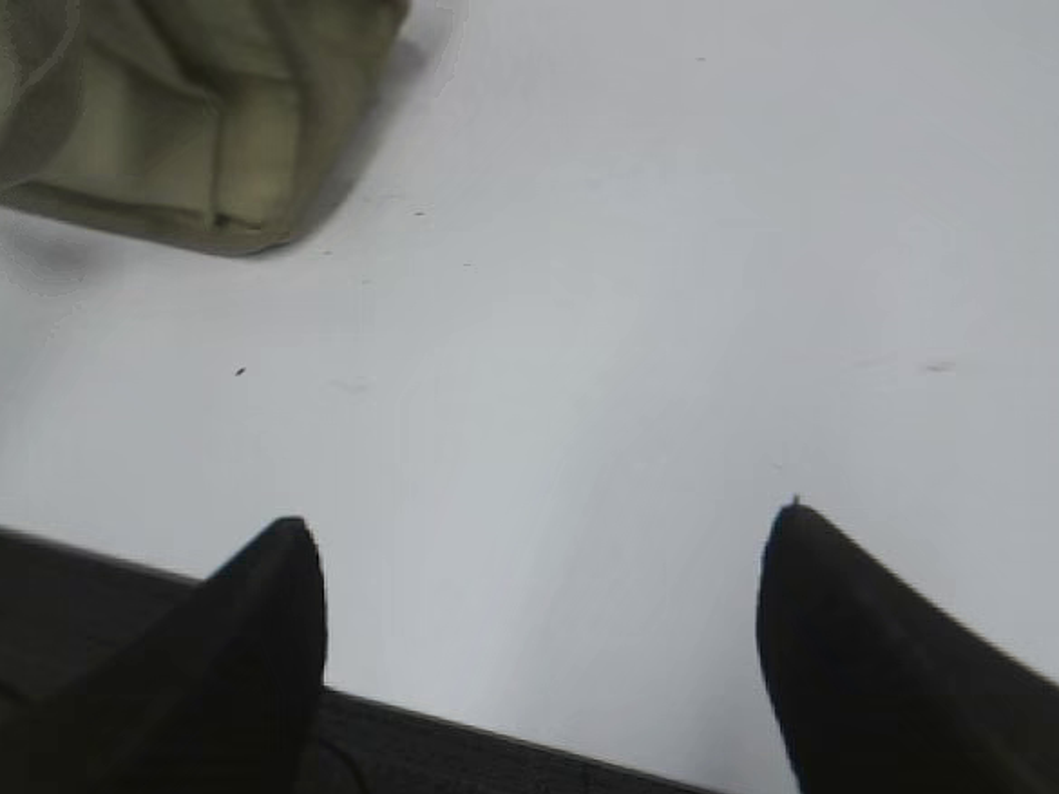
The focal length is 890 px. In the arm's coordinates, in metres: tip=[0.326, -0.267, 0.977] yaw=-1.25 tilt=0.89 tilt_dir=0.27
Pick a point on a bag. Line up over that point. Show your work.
Bag: at (169, 127)
Spot straight below the gripper: (502, 738)
Gap right in the picture ≈ -0.137 m
Gap up in the picture ≈ 0.234 m
Picture right, in the arm's axes = (cos(yaw), sin(yaw)) = (cos(-1.25), sin(-1.25)) = (0.315, -0.949)
Picture up, in the arm's axes = (-sin(yaw), cos(yaw)) = (0.949, 0.315)
Move = gap right × picture right + gap up × picture up = -0.137 × (0.315, -0.949) + 0.234 × (0.949, 0.315) = (0.179, 0.204) m
Target = tip + move = (0.326, -0.267) + (0.179, 0.204) = (0.505, -0.063) m
Distance to move = √(0.179² + 0.204²) = 0.271 m
Lined up before moving (within 0.02 m)? 0.271 ≥ 0.02, so no
